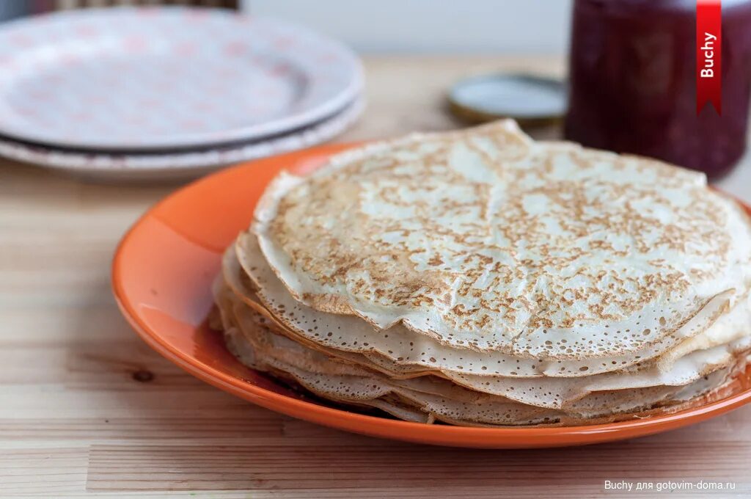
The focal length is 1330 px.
[request] How far is the jar lid at <508, 98> from where the picture was taken? (in cm) Leave out the unit.
[reply] 90.4
